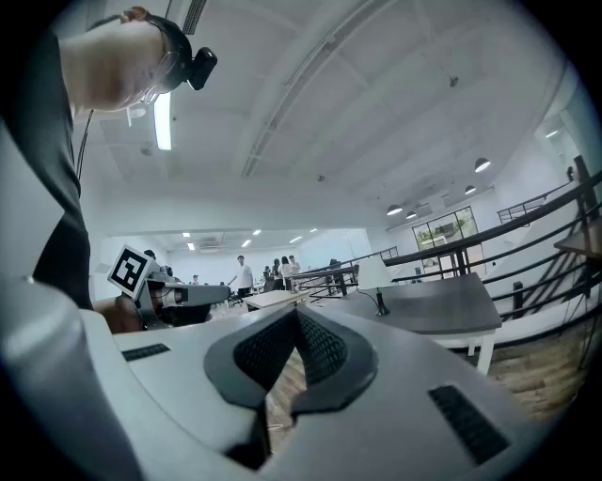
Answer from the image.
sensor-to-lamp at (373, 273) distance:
0.8 m
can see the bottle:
no
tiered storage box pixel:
tiered storage box not visible
